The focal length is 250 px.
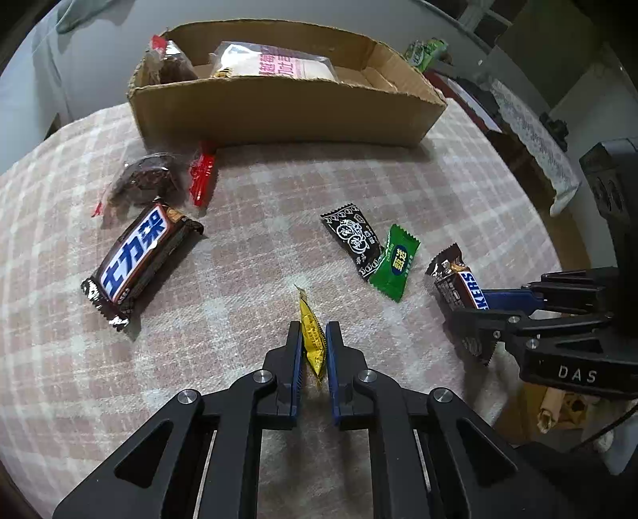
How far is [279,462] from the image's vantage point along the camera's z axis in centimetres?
9.7

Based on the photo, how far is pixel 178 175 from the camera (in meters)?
0.125

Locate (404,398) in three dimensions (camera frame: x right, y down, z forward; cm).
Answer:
(2.8, 4.1, 6.5)

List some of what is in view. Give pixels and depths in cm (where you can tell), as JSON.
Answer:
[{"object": "cardboard box", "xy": [279, 108], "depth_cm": 13.6}, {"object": "clear-wrapped chocolate cake", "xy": [148, 180]}, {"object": "tabletop", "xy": [259, 248], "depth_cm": 14.0}, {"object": "yellow candy", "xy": [312, 339], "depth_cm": 12.1}]

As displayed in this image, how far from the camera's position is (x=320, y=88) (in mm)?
127

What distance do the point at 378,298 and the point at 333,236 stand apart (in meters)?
0.048

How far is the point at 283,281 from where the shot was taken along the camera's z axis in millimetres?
136

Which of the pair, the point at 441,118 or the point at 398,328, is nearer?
the point at 398,328

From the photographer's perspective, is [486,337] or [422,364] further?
[422,364]

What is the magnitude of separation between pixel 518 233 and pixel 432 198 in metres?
0.152

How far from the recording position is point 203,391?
102 millimetres

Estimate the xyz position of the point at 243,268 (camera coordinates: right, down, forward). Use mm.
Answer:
(-40, 2, 133)

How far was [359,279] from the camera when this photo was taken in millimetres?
147

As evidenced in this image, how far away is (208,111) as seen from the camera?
12.0 centimetres

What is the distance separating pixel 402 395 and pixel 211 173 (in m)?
0.166

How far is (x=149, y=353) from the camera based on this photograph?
0.101 meters

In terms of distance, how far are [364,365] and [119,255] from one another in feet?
0.418

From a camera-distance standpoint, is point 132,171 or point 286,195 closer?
point 132,171
